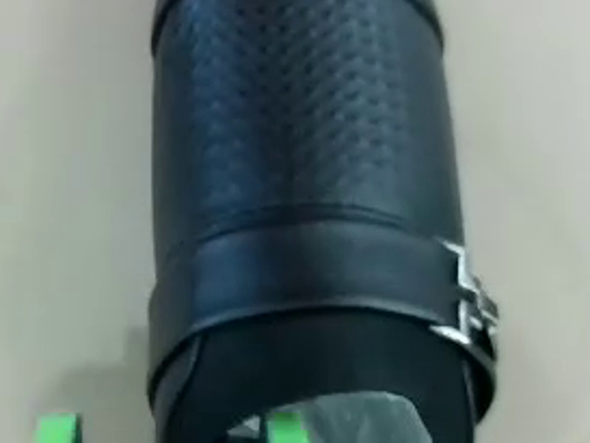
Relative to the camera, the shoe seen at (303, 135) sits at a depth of 0.178 m.
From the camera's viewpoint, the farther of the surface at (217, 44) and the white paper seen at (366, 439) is the surface at (217, 44).
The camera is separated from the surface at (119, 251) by 0.240 m.
